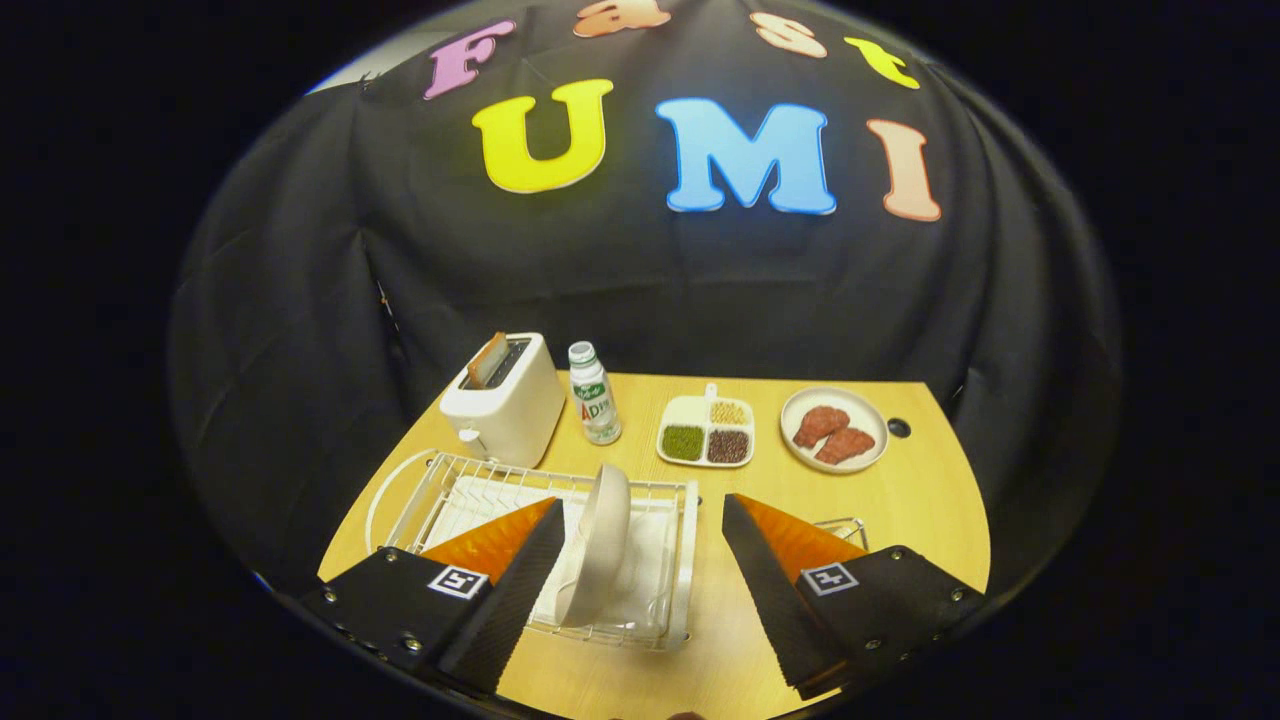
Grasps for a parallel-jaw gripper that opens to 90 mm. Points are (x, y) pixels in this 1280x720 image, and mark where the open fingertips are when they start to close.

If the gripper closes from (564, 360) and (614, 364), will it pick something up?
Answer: Yes

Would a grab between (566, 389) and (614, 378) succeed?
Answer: No

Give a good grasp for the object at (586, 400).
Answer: [[564, 374], [608, 365]]

